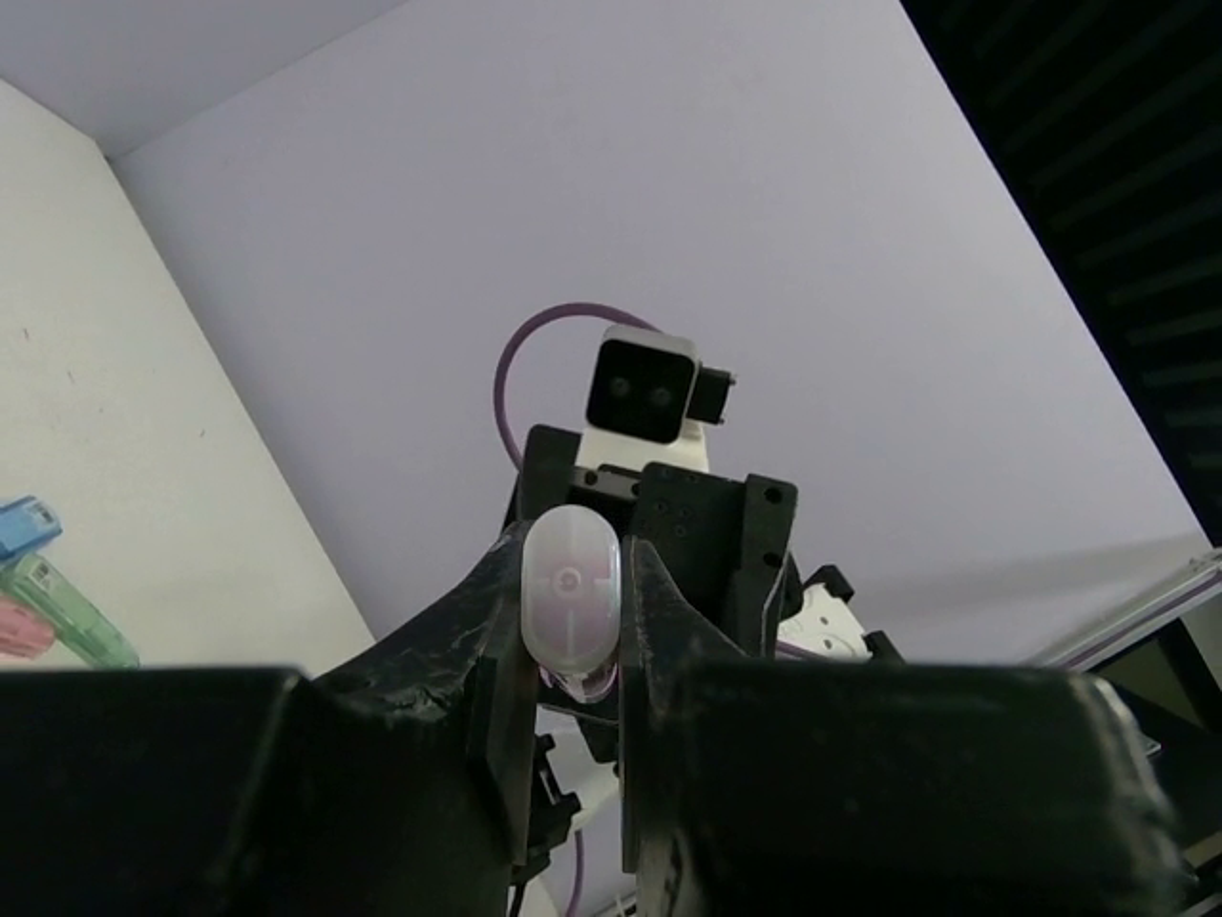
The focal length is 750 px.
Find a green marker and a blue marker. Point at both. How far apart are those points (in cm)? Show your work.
Green marker: at (31, 581), depth ≈ 37.2 cm
Blue marker: at (27, 520), depth ≈ 39.1 cm
Difference across the image ≈ 3.4 cm
Depth difference = 39.1 - 37.2 = 1.9 cm
Straight-line distance = √(difference across the image² + depth difference²) = √(3.4² + 1.9²) = 3.9 cm
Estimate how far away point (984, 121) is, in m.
2.72
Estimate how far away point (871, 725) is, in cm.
3.2
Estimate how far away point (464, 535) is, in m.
0.83
